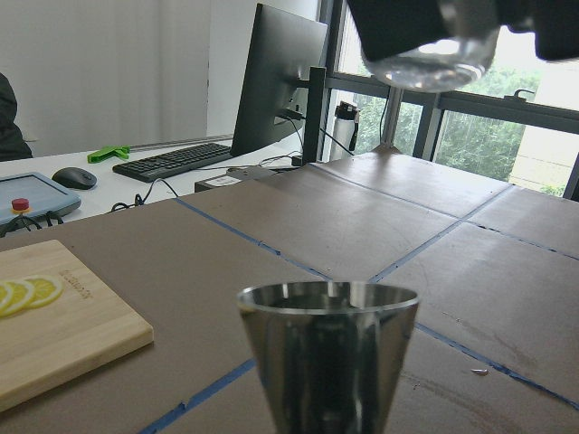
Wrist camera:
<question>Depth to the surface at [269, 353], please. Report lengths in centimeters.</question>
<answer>It's 9.7 cm away.</answer>
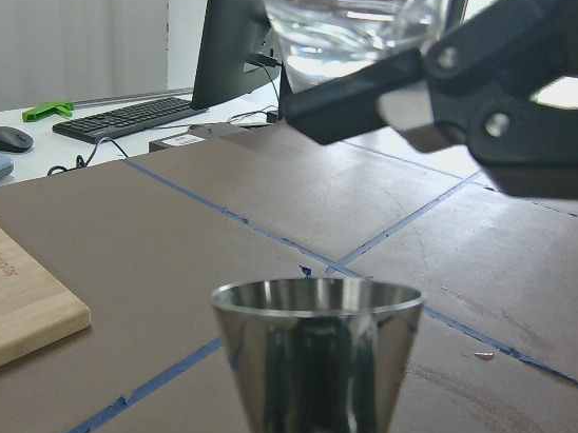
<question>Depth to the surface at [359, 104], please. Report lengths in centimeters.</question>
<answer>It's 12.4 cm away.</answer>
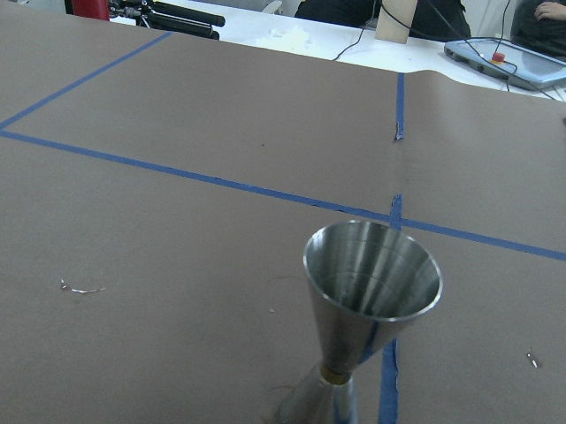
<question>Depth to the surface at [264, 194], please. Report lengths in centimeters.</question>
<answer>It's 38.3 cm away.</answer>
